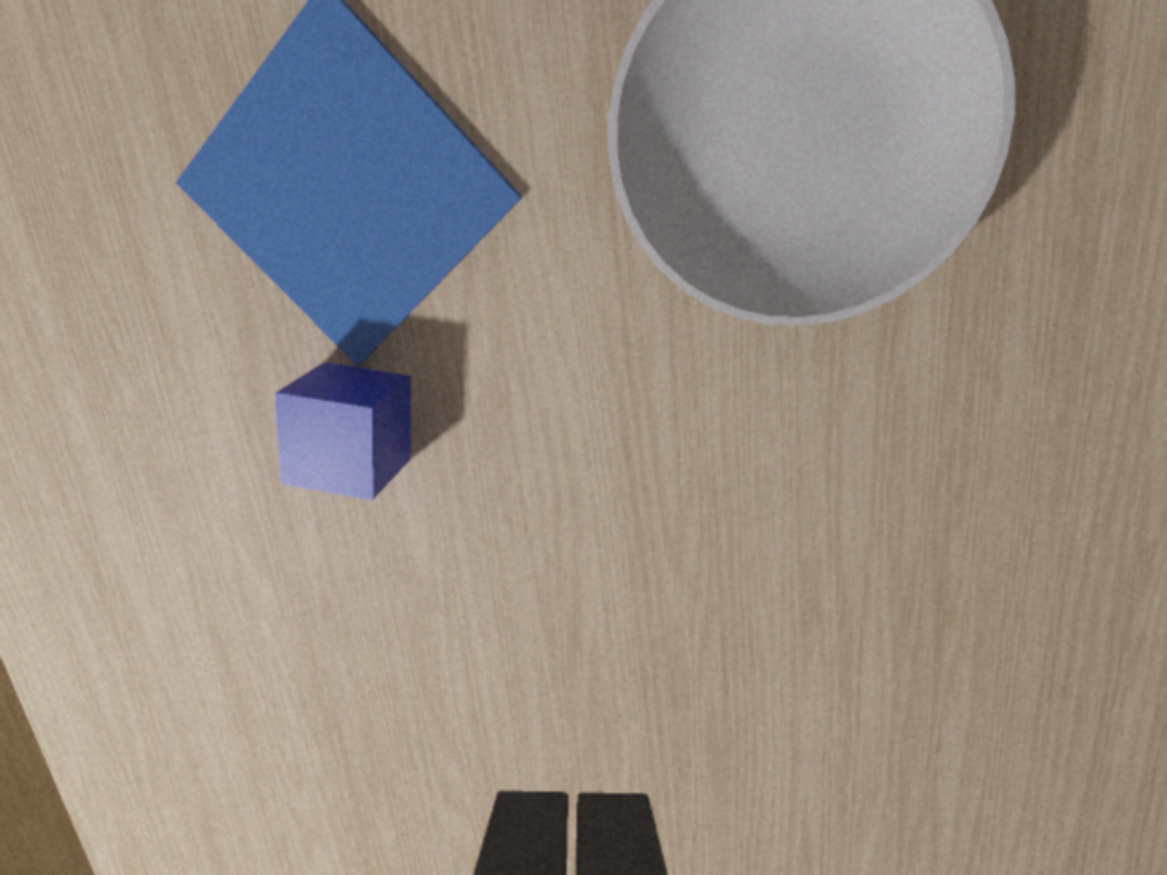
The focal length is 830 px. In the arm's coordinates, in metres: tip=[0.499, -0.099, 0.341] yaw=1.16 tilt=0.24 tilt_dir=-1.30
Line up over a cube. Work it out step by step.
Cube: at (343, 429)
Where the gripper would land: (701, 328)
Error right in the image ≈ -0.134 m
Error up in the image ≈ -0.040 m
Image right, in the arm's axes = (cos(yaw), sin(yaw)) = (cos(1.16), sin(1.16)) = (0.399, 0.917)
Image up, in the arm's axes = (-sin(yaw), cos(yaw)) = (-0.917, 0.399)
Move = error right * image right + error up * image up = -0.134 * (0.399, 0.917) + (-0.040) * (-0.917, 0.399) = (-0.017, -0.139) m
Target = tip + move = (0.499, -0.099) + (-0.017, -0.139) = (0.482, -0.238) m
Length of the move = sqrt((-0.017)^2 + (-0.139)^2) = 0.140 m
Already lined up (within 0.02 m)? 0.140 >= 0.02, so no
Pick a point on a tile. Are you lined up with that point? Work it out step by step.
Tile: at (345, 179)
Where the gripper would land: (701, 328)
Error right in the image ≈ -0.141 m
Error up in the image ≈ 0.051 m
Image right, in the arm's axes = (cos(yaw), sin(yaw)) = (cos(1.16), sin(1.16)) = (0.399, 0.917)
Image up, in the arm's axes = (-sin(yaw), cos(yaw)) = (-0.917, 0.399)
Move = error right * image right + error up * image up = -0.141 * (0.399, 0.917) + 0.051 * (-0.917, 0.399) = (-0.103, -0.109) m
Target = tip + move = (0.499, -0.099) + (-0.103, -0.109) = (0.396, -0.208) m
Length of the move = sqrt((-0.103)^2 + (-0.109)^2) = 0.150 m
Lined up (within 0.02 m)? 0.150 >= 0.02, so no
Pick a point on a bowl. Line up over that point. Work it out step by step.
Bowl: at (808, 146)
Where the gripper would land: (701, 328)
Error right in the image ≈ 0.032 m
Error up in the image ≈ 0.069 m
Image right, in the arm's axes = (cos(yaw), sin(yaw)) = (cos(1.16), sin(1.16)) = (0.399, 0.917)
Image up, in the arm's axes = (-sin(yaw), cos(yaw)) = (-0.917, 0.399)
Move = error right * image right + error up * image up = 0.032 * (0.399, 0.917) + 0.069 * (-0.917, 0.399) = (-0.051, 0.057) m
Target = tip + move = (0.499, -0.099) + (-0.051, 0.057) = (0.448, -0.042) m
Length of the move = sqrt((-0.051)^2 + 0.057^2) = 0.076 m
Already lined up (within 0.02 m)? 0.076 >= 0.02, so no
